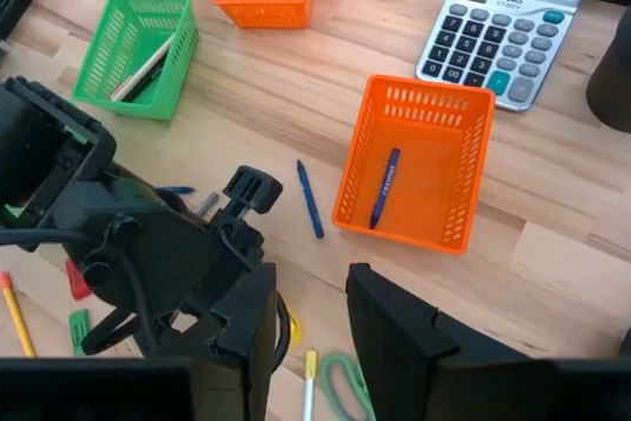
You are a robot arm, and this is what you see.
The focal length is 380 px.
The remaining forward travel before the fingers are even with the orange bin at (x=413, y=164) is 11.2 in.
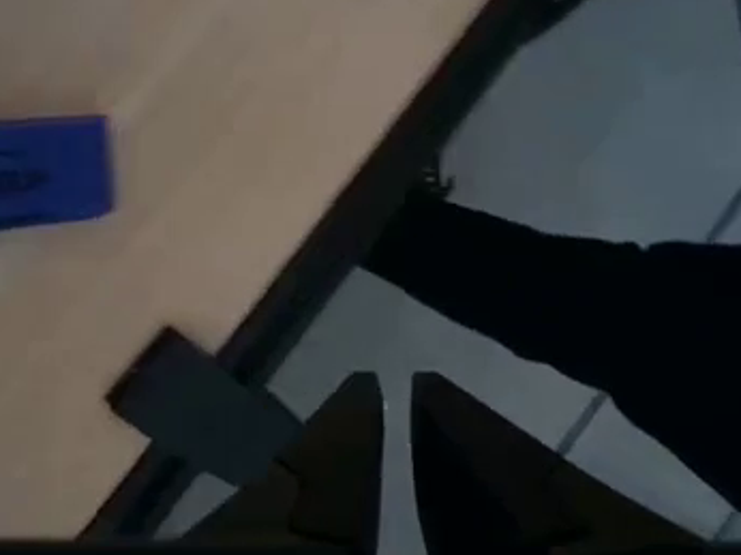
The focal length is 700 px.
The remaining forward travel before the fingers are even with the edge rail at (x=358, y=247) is 3.9 in.
